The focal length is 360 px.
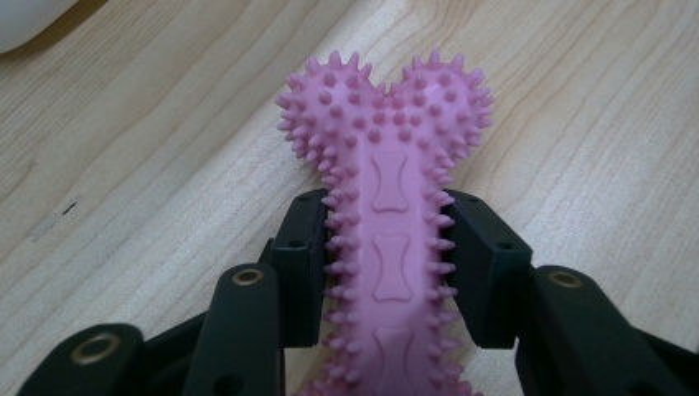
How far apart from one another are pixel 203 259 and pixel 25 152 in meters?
0.07

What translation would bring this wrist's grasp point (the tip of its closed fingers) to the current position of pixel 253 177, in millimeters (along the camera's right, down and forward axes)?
(-41, -14, 3)

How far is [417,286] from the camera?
0.254ft

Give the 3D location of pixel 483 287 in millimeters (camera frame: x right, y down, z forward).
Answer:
(28, 19, 74)

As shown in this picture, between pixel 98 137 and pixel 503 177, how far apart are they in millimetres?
136

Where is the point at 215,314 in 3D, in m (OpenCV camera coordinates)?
(-0.023, 0.020, 0.060)

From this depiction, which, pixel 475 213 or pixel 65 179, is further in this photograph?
pixel 65 179

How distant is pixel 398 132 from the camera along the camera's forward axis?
83 mm

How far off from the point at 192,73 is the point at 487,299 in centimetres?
11.8

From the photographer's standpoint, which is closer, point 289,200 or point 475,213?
point 475,213

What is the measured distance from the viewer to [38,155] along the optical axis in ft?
0.39

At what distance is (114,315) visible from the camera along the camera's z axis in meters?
0.11

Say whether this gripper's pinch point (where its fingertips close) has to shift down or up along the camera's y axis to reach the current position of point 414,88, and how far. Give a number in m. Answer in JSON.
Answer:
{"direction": "up", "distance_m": 0.034}

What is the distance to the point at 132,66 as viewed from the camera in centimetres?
12.6

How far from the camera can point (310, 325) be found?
0.08m

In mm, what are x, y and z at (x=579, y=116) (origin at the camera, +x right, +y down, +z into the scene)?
(77, -28, 119)

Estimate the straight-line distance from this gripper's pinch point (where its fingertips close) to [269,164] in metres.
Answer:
0.04

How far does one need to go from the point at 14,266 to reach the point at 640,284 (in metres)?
0.19

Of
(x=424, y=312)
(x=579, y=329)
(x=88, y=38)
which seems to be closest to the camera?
(x=579, y=329)

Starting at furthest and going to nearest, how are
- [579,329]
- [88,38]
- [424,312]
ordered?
[88,38] > [424,312] > [579,329]

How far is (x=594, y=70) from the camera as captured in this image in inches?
4.84

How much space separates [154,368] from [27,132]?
0.359 ft

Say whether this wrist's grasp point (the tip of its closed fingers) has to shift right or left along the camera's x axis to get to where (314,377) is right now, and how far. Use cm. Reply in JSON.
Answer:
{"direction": "left", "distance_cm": 1.9}

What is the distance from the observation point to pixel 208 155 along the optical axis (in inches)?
4.67

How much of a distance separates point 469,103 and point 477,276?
40mm

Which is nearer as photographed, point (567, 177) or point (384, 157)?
point (384, 157)

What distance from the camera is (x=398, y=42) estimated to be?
126mm
